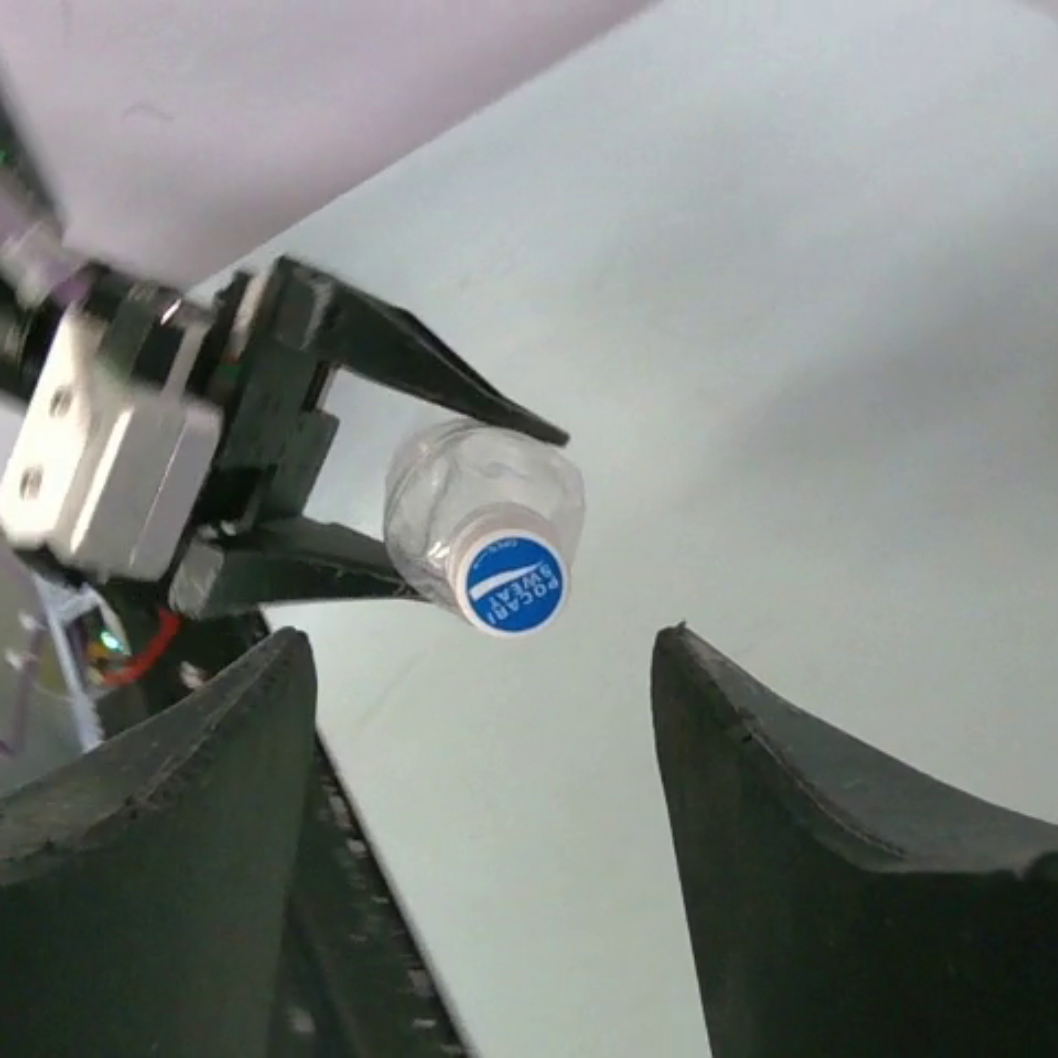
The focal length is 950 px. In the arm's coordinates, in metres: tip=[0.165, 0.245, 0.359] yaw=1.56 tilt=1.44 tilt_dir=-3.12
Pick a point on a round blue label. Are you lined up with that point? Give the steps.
Round blue label: pixel (512, 578)
Going straight down, the gripper lands at: (690, 954)
Error right in the picture ≈ -0.012 m
Error up in the picture ≈ 0.051 m
Picture right, in the arm's axes = (cos(yaw), sin(yaw)) = (cos(1.56), sin(1.56)) = (0.011, 1.000)
Picture up, in the arm's axes = (-sin(yaw), cos(yaw)) = (-1.000, 0.011)
Move = error right × picture right + error up × picture up = -0.012 × (0.011, 1.000) + 0.051 × (-1.000, 0.011) = (-0.051, -0.011) m
New position = tip + move = (0.165, 0.245) + (-0.051, -0.011) = (0.114, 0.234) m
Distance to move = √((-0.051)² + (-0.011)²) = 0.052 m
Lined up (within 0.02 m)? 0.052 ≥ 0.02, so no
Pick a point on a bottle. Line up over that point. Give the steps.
Bottle: pixel (486, 494)
Going straight down, the gripper lands at: (690, 954)
Error right in the picture ≈ -0.022 m
Error up in the picture ≈ 0.088 m
Picture right, in the arm's axes = (cos(yaw), sin(yaw)) = (cos(1.56), sin(1.56)) = (0.011, 1.000)
Picture up, in the arm's axes = (-sin(yaw), cos(yaw)) = (-1.000, 0.011)
Move = error right × picture right + error up × picture up = -0.022 × (0.011, 1.000) + 0.088 × (-1.000, 0.011) = (-0.088, -0.021) m
New position = tip + move = (0.165, 0.245) + (-0.088, -0.021) = (0.077, 0.224) m
Distance to move = √((-0.088)² + (-0.021)²) = 0.090 m
Already lined up (within 0.02 m)? 0.090 ≥ 0.02, so no
